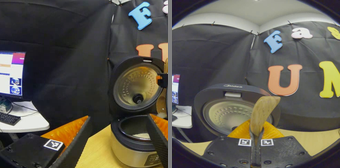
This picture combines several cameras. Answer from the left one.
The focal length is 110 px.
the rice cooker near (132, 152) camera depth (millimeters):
201
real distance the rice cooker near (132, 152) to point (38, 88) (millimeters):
821
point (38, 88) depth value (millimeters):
853
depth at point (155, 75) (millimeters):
312
